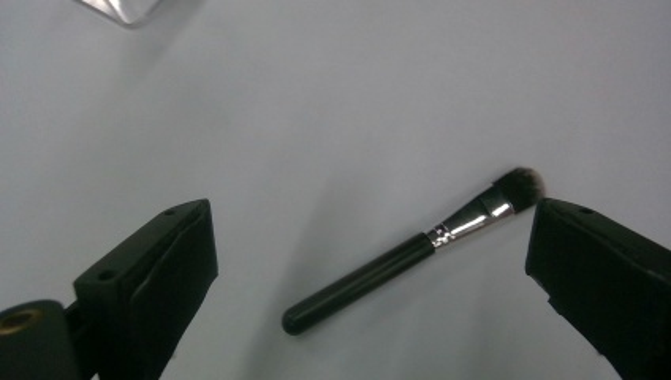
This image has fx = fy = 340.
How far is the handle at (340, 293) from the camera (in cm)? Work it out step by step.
Physical span: about 7.4 cm
Edge pixels: (284, 326), (429, 242)
Apparent span = sqrt((429 - 284)^2 + (326 - 242)^2) = 168 px
Depth = focal length * physical span / apparent span = 340 * 7.4 / 168 = 15.0 cm
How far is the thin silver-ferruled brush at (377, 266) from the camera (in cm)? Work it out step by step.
Physical span: about 14.4 cm
Edge pixels: (282, 319), (540, 178)
Apparent span = sqrt((540 - 282)^2 + (319 - 178)^2) = 294 px
Depth = focal length * physical span / apparent span = 340 * 14.4 / 294 = 16.7 cm
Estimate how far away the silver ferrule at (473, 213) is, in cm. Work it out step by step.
Physical span: about 4.4 cm
Edge pixels: (427, 235), (506, 198)
Apparent span = sqrt((506 - 427)^2 + (235 - 198)^2) = 87 px
Depth = focal length * physical span / apparent span = 340 * 4.4 / 87 = 17.2 cm
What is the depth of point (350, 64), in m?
0.20
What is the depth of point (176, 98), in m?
0.19
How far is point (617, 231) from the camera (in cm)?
7.2
